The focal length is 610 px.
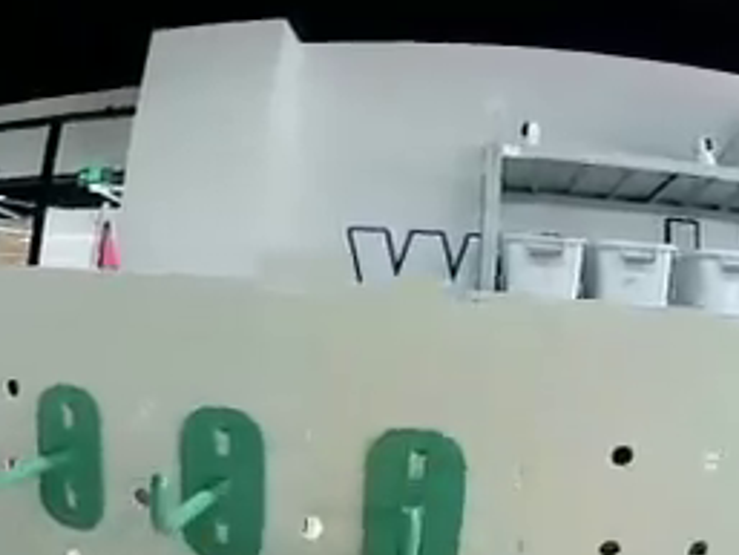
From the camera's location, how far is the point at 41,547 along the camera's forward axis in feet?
0.53

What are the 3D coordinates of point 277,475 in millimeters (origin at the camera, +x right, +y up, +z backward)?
(-24, -51, -151)

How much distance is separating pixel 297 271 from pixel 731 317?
8.556ft

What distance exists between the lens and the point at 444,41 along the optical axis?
2.82 meters

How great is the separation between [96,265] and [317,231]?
100.0 centimetres

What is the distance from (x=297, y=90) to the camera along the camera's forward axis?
283.9 centimetres

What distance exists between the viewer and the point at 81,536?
0.16 m

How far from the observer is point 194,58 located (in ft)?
9.10

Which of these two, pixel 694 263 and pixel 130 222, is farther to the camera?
pixel 130 222

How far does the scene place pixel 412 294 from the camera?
0.494ft

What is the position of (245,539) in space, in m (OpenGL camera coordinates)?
(-0.033, -0.070, -0.150)

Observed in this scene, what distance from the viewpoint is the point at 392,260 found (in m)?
2.67

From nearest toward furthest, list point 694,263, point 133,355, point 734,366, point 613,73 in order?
1. point 734,366
2. point 133,355
3. point 694,263
4. point 613,73

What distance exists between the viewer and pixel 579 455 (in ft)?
0.46

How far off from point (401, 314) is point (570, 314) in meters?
0.04

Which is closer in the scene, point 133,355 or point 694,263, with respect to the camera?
point 133,355

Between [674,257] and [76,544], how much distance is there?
224.6 centimetres

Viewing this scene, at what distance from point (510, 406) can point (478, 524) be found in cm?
3.1

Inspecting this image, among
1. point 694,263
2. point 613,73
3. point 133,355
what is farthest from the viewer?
point 613,73

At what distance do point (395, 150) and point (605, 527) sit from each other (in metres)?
2.68

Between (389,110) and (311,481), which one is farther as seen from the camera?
(389,110)

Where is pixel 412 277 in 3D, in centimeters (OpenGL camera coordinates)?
(18.5, 0.0, -260.8)

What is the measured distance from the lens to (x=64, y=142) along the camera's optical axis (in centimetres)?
362.4
